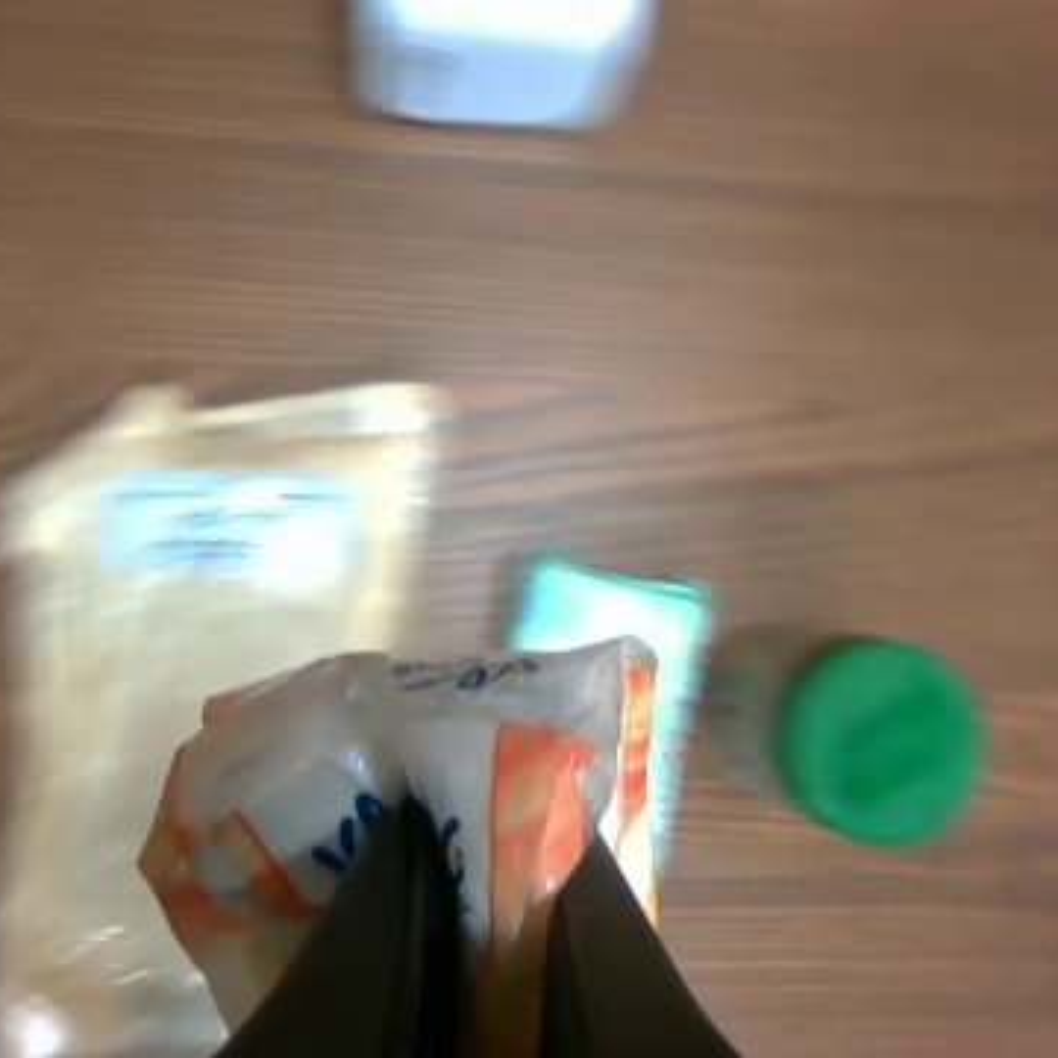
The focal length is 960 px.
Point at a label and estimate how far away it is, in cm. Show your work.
Pixel: (218, 524)
Endpoints: (100, 516), (349, 529)
Size in the image = √((349 - 100)² + (529 - 516)²) = 249 px
Real size ≈ 8.2 cm
Distance from the camera = focal length · real size / size in the image = 960 · 8.2 / 249 = 31.6 cm
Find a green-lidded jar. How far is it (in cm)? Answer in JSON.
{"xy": [844, 724], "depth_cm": 30.0}
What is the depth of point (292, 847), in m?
0.088
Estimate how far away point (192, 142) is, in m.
0.364
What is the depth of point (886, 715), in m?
0.303
